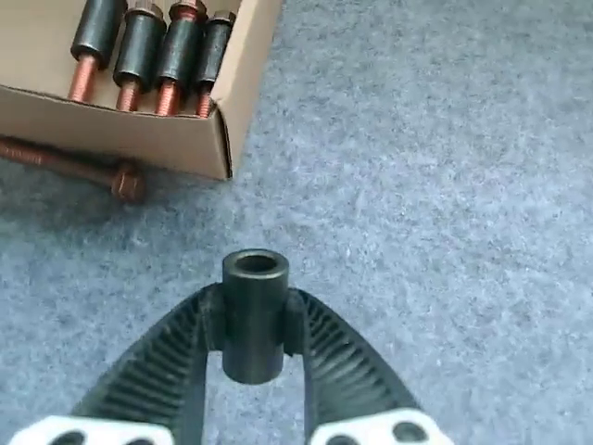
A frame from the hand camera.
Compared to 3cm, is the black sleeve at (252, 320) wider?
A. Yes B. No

B

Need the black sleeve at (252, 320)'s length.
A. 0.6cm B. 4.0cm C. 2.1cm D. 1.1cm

B

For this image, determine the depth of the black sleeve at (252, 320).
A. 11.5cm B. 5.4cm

A

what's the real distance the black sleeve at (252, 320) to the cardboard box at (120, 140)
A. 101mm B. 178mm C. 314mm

A

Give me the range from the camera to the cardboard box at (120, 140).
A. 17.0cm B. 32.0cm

A

